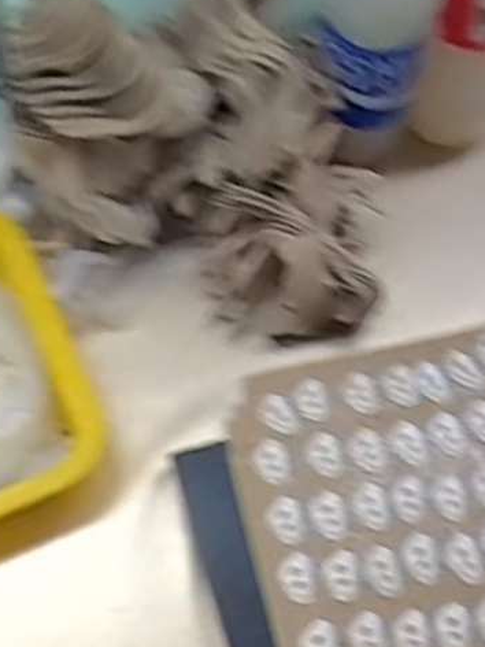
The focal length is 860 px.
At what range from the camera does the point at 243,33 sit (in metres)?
0.524

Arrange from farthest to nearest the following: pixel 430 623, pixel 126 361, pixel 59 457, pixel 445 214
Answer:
1. pixel 445 214
2. pixel 126 361
3. pixel 59 457
4. pixel 430 623

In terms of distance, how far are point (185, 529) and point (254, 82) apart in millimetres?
264

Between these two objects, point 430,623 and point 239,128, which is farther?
point 239,128

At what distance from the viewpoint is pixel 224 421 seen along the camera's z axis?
19.39 inches

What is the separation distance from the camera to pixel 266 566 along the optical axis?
44.6 cm

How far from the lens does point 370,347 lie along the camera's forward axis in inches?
21.09

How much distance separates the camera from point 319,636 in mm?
426

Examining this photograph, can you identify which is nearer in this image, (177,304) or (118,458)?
(118,458)

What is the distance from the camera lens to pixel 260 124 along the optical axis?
1.680 ft

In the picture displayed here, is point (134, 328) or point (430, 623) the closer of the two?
point (430, 623)

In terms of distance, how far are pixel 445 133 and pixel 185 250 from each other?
0.665 feet

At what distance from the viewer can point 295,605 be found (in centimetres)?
43.4

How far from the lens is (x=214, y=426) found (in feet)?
1.611

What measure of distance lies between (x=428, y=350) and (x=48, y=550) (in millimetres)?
247

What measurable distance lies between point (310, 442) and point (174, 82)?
0.224 m

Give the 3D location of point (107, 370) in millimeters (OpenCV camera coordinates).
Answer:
(-81, 29, 515)

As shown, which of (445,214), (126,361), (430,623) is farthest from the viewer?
(445,214)

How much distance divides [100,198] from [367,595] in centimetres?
28.1

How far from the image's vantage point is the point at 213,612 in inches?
17.65

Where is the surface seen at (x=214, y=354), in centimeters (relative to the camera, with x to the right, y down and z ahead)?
(-1.7, 1.9, 52.9)

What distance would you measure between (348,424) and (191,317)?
0.129 metres

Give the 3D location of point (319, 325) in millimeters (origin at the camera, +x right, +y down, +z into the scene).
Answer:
(48, 2, 539)
